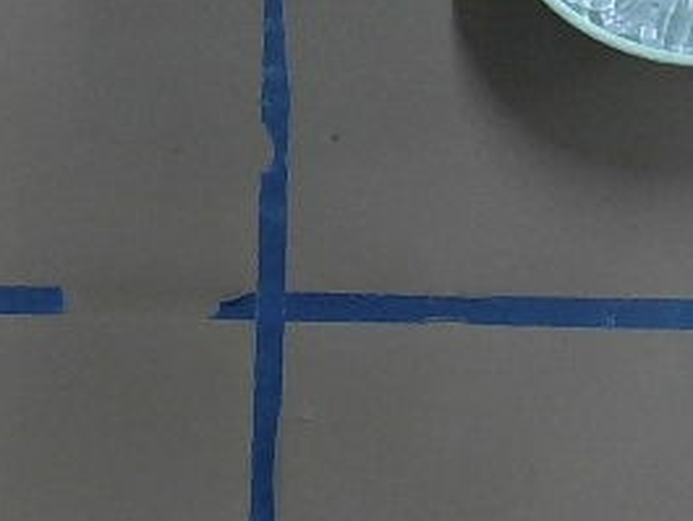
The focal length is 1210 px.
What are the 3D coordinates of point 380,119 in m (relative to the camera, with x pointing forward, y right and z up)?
(0.408, 0.011, 0.048)

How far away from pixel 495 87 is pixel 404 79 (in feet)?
0.101

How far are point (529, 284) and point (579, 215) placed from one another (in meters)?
0.028

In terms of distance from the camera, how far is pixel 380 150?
16.04 inches

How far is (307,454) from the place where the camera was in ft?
1.336

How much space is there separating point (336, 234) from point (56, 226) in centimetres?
9.8

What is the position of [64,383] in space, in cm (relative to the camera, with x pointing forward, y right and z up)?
(41.8, -9.7, -4.2)

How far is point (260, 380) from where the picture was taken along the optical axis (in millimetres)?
410

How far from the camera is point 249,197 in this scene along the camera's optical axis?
412 mm

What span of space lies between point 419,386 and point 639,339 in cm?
7.4

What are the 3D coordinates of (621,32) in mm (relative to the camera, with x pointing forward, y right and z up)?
(361, 82, 68)

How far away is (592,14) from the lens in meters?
0.362

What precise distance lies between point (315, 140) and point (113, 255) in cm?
8.0

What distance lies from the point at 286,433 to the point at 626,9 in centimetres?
17.6

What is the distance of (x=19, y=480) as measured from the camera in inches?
16.50

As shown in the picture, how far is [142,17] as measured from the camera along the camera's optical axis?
1.374 ft

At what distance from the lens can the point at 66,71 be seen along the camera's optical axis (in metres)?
0.421

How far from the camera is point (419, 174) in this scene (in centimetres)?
40.6
